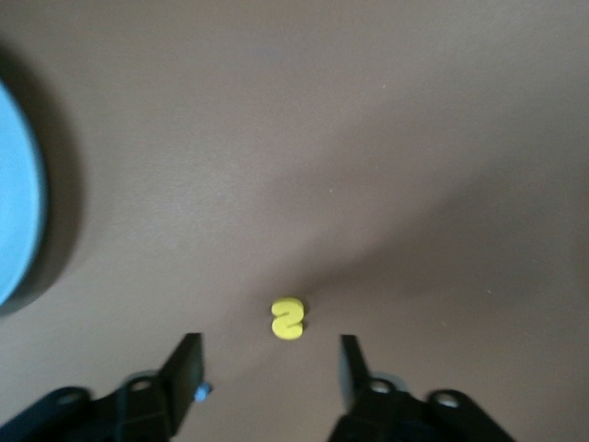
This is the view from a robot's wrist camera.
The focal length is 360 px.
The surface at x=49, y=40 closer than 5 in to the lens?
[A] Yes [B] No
B
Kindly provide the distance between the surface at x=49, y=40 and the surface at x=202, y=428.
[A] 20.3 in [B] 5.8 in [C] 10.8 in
C
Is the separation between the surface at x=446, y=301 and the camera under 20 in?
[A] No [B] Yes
B
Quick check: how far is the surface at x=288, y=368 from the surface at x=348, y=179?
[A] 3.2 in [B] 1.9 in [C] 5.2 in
C
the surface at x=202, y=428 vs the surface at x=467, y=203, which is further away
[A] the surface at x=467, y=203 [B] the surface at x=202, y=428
B
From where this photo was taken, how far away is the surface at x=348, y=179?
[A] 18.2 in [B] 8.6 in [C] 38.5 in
B
